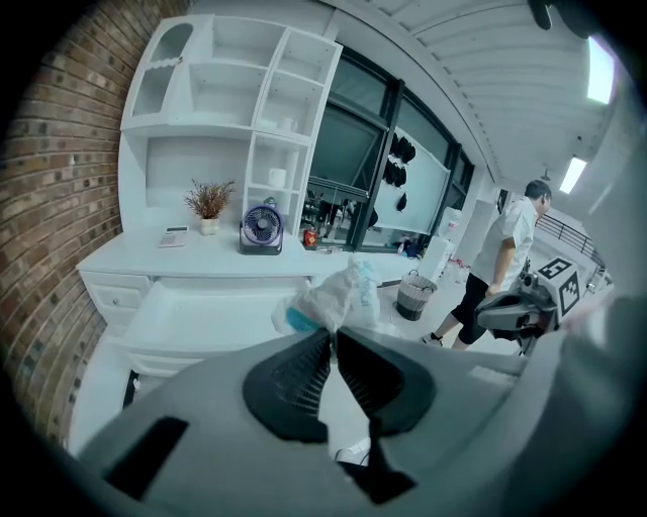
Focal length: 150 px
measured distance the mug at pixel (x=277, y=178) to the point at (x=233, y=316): 654 mm.
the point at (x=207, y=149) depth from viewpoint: 639 mm.
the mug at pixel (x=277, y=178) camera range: 701 mm.
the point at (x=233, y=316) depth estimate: 436 mm.
